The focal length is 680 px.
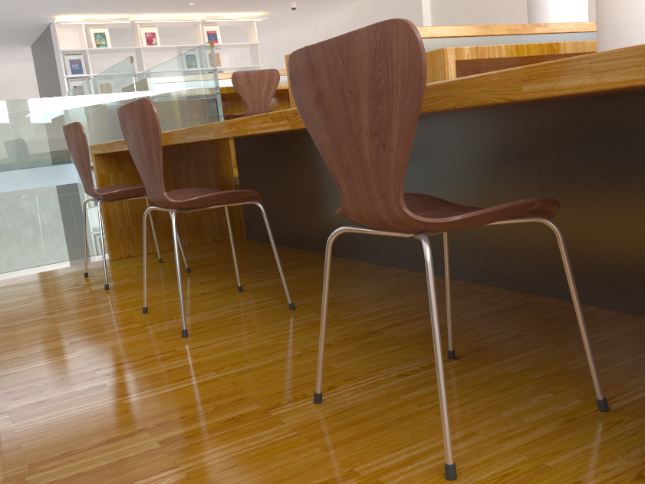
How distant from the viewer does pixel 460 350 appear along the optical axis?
1614 millimetres

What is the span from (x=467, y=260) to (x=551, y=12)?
136 inches

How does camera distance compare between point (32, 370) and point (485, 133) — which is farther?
point (485, 133)

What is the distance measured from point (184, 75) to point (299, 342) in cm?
293

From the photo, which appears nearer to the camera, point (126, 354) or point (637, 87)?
point (637, 87)

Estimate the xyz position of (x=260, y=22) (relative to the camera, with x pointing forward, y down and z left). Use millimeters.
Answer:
(10855, -3468, 984)

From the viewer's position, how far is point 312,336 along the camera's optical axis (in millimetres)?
1857

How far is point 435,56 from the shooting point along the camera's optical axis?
2.56 meters

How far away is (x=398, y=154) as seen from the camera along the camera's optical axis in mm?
1060

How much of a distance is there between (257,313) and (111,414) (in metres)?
0.77

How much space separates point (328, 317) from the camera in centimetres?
202

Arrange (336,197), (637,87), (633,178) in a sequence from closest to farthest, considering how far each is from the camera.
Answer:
(637,87) < (633,178) < (336,197)

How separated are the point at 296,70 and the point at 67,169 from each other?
2.56 meters

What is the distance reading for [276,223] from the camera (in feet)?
11.3

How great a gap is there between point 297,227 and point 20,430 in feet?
6.47

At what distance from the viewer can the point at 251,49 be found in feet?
34.2

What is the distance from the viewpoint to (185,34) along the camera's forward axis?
1114cm

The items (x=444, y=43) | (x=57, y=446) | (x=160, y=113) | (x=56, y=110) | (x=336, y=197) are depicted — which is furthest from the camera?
(x=160, y=113)

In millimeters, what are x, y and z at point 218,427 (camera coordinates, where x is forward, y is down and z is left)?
(1322, 364, 203)

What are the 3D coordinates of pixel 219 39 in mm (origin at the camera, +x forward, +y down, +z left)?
(9952, -2939, 1494)

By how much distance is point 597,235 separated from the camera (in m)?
1.81

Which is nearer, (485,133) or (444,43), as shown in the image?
(485,133)

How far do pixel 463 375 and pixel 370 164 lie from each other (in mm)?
577
